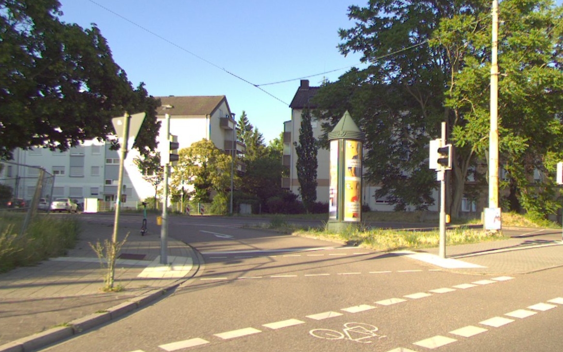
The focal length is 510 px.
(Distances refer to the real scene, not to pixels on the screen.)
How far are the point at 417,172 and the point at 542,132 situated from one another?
12.3 m

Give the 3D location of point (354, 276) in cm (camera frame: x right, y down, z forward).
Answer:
(146, 192, 1000)

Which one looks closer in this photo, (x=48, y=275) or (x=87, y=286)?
(x=87, y=286)

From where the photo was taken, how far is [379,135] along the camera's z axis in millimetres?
36191

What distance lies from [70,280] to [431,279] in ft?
21.1

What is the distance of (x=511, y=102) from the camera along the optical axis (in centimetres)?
3527

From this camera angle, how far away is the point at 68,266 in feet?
33.9

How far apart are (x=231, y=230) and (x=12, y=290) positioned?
53.5 feet

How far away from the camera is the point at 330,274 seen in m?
10.3

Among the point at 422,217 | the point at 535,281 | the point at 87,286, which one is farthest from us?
the point at 422,217

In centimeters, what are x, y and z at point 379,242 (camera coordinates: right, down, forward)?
(325, 211, 1666)

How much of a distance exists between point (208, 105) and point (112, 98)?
4911 cm

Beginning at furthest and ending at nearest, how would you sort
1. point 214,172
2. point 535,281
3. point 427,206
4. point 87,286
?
point 214,172 → point 427,206 → point 535,281 → point 87,286

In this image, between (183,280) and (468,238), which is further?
(468,238)

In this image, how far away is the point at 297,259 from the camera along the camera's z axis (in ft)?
43.0

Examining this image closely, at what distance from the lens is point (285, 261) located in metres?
12.9

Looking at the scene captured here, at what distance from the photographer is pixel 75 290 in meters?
8.06

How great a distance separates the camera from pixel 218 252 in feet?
49.6

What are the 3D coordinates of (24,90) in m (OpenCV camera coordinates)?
(-10.13, -3.24, 20.90)

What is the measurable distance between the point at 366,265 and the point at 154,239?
29.4ft

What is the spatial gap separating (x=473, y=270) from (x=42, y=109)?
16401 millimetres

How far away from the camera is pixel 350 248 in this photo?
1576cm
